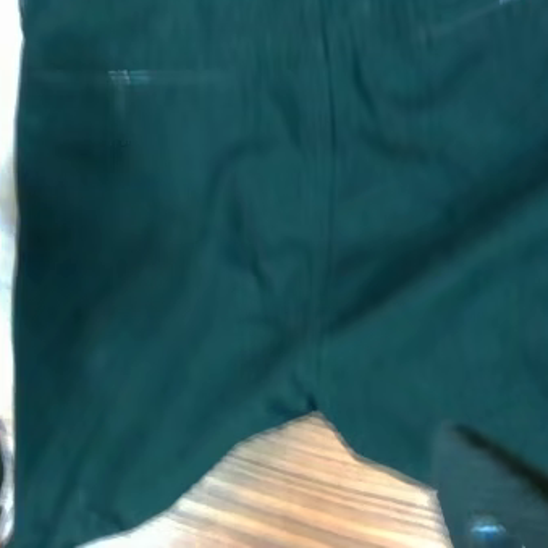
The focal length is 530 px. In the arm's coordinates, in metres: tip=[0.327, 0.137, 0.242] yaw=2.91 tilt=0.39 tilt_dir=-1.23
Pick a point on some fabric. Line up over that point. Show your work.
Fabric: pixel (383, 173)
Where the gripper would land: (313, 276)
Error right in the image ≈ 0.039 m
Error up in the image ≈ 0.061 m
Image right, in the arm's axes = (cos(yaw), sin(yaw)) = (cos(2.91), sin(2.91)) = (-0.973, 0.230)
Image up, in the arm's axes = (-sin(yaw), cos(yaw)) = (-0.230, -0.973)
Move = error right · image right + error up · image up = 0.039 · (-0.973, 0.230) + 0.061 · (-0.230, -0.973) = (-0.052, -0.050) m
Target = tip + move = (0.327, 0.137) + (-0.052, -0.050) = (0.275, 0.087) m
Length of the move = √((-0.052)² + (-0.050)²) = 0.072 m
Lined up before moving (within 0.02 m)? 0.072 ≥ 0.02, so no
